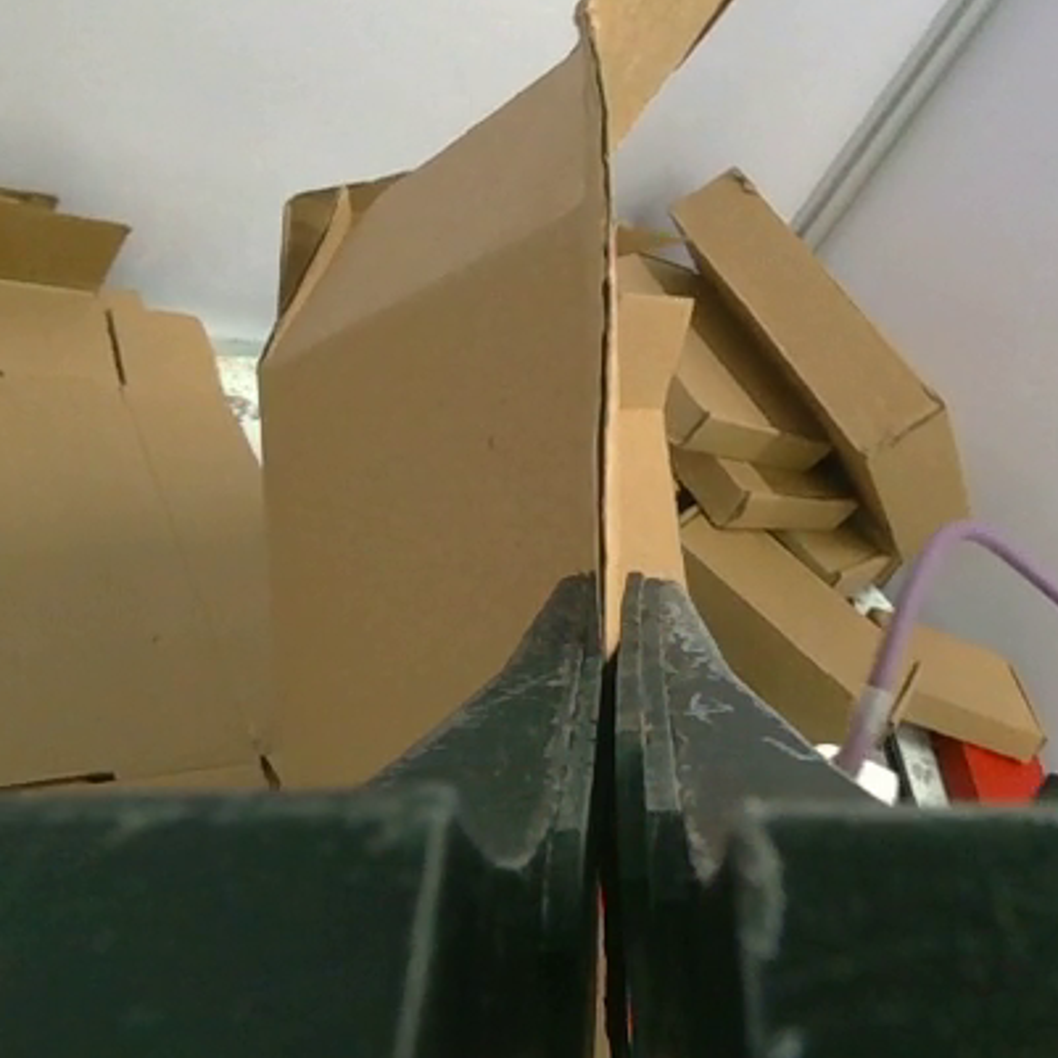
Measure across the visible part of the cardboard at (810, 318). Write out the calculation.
Actual size ≈ 29.8 cm
Opposite edges: (717, 180), (947, 521)
Apparent size = √((947 − 717)² + (521 − 180)²) = 411 px
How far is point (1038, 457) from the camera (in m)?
0.905
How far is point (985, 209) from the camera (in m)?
0.934
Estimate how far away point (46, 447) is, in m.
0.557
